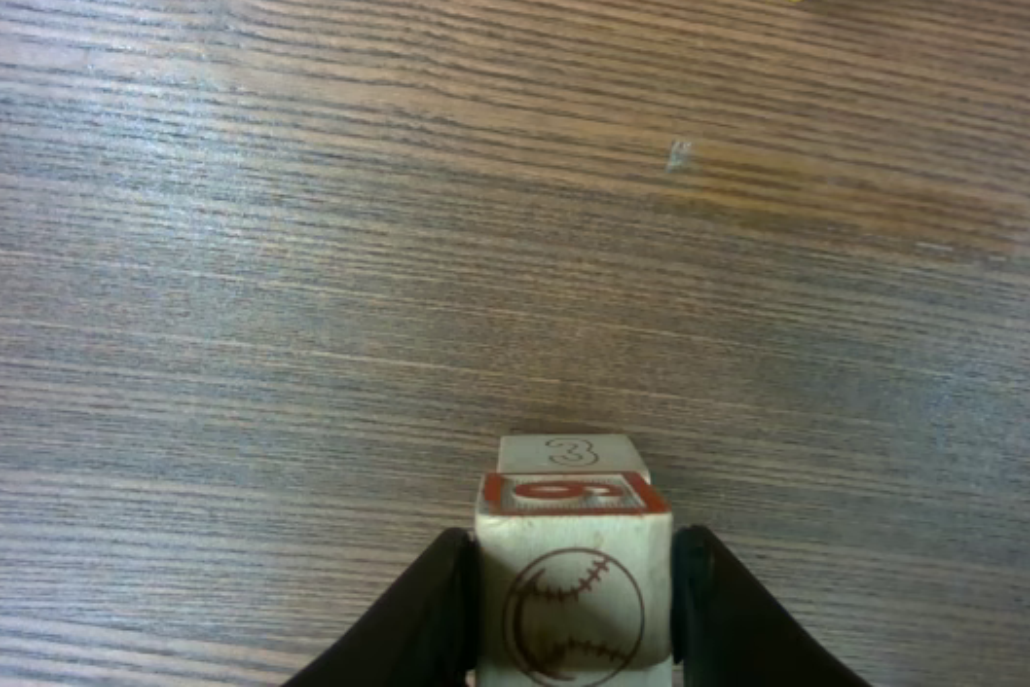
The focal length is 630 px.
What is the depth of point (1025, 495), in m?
0.16
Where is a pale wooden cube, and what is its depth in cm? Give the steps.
Location: (571, 530)
Edges: (483, 579), (668, 579)
Apparent span = 668 - 483 = 185 px
Physical span ≈ 2.7 cm
Depth = focal length × physical span / apparent span = 630 × 2.7 / 185 = 9.2 cm
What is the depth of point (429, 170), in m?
0.14
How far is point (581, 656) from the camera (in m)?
0.09
